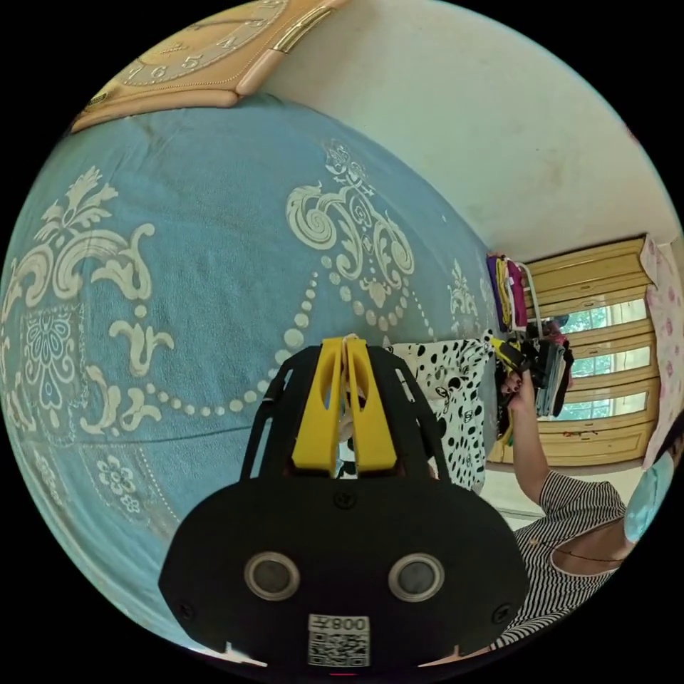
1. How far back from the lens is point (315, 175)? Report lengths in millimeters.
186
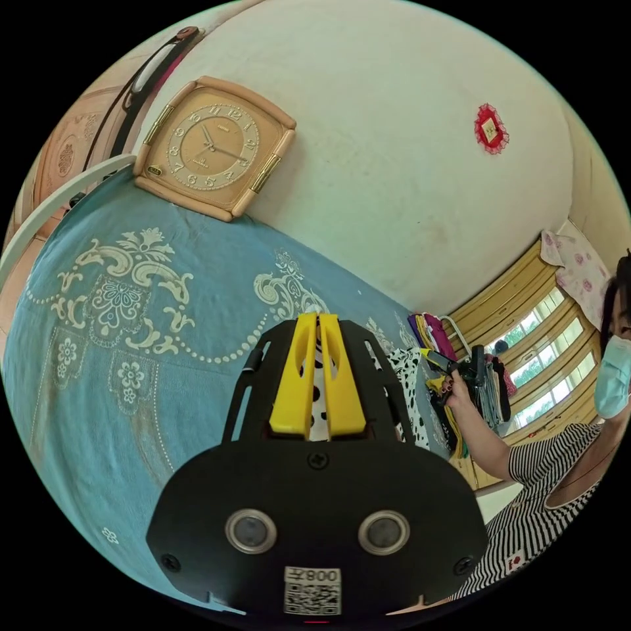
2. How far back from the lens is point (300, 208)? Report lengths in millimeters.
514
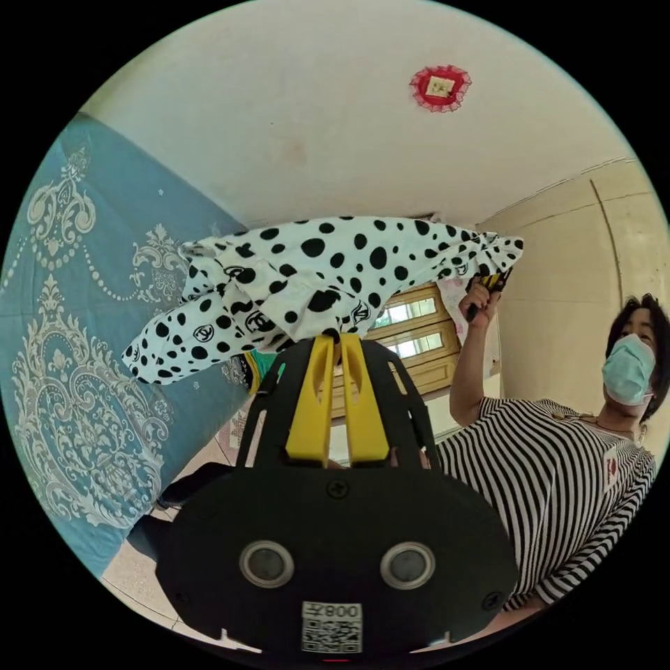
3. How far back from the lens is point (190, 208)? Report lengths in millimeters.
470
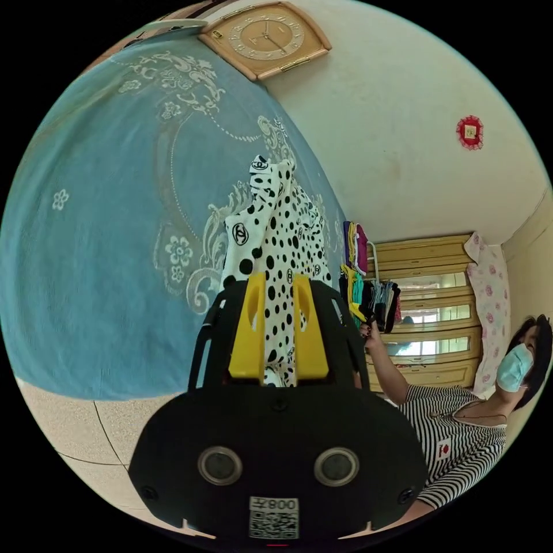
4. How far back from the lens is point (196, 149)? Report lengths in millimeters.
167
